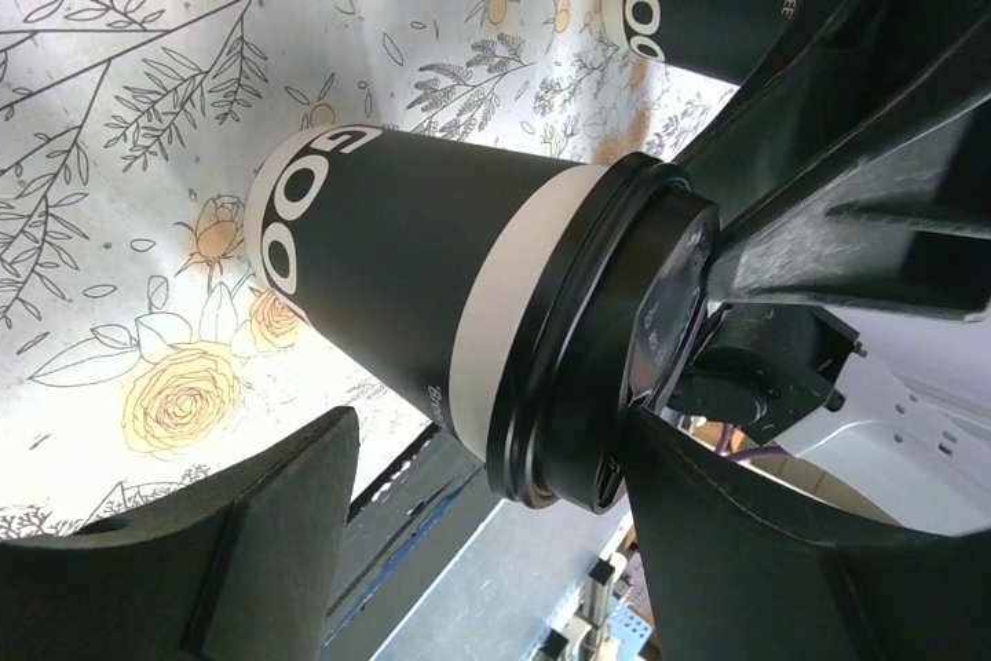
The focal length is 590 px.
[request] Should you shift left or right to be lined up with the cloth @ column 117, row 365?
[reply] Going by the photo, left.
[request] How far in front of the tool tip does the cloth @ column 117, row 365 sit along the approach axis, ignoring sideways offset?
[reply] Looks like 1.6 centimetres.
